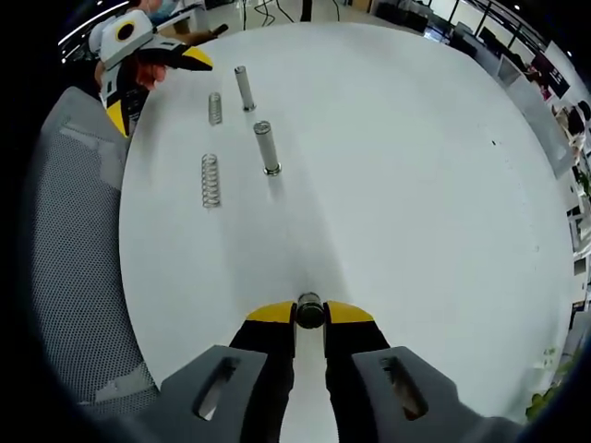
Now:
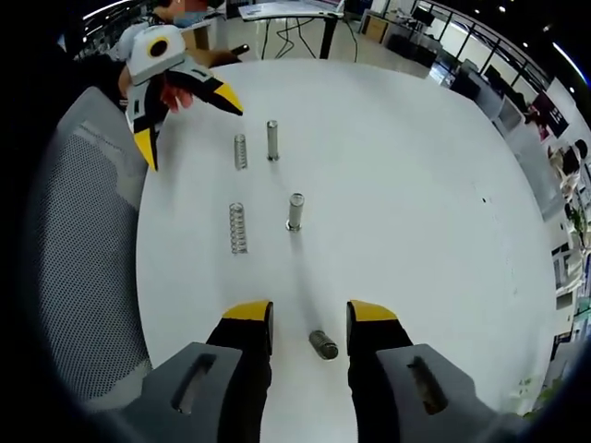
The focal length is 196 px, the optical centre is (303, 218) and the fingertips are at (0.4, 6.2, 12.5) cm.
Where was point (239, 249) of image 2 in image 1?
[212, 203]
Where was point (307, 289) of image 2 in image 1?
[292, 241]
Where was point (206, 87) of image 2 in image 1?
[175, 53]
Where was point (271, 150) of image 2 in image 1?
[245, 100]
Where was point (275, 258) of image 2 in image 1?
[252, 207]
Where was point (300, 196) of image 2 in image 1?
[265, 122]
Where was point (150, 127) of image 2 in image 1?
[121, 99]
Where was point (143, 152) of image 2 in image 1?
[115, 124]
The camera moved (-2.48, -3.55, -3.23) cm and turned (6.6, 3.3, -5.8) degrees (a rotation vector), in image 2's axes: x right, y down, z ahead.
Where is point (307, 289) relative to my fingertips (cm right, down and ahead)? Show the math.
Match in image 1: (292, 241)
Lens distortion: small
Without the rotation = (292, 241) rotated by (-6.6, -3.3, 5.8) degrees = (277, 263)
Parallax in x = 277 - 307 = -30 px
Pixels from centre = 277 - 303 = -26 px
Depth = (focal length * move right - pixels from centre * move ahead) / parallax = (196 * (-2.48) - (-26) * (-3.23)) / (-30) = (-486.08 - 83.98) / (-30) = -570.06 / (-30) = 19.0 cm
Right of the camera: about 0.5 cm
Down from the camera: about 7.2 cm
From the fingertips = (right, down, depth) - fingertips = (0.5, 7.2, 19.0) - (0.4, 6.2, 12.5) = (0.1, 1.0, 6.5) cm
Between the fingers? no
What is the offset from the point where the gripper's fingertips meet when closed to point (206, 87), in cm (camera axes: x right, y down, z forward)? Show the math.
Match in image 1: (175, 53)
Lens distortion: too large to triangulate
Estimated depth: about 16.5 cm
Right of the camera: about -11.0 cm
Down from the camera: about -15.0 cm
From the fingertips = (right, down, depth) - fingertips = (-11.0, -15.0, 16.5) - (0.4, 6.2, 12.5) = (-11.4, -21.2, 4.0) cm
Between the fingers? no
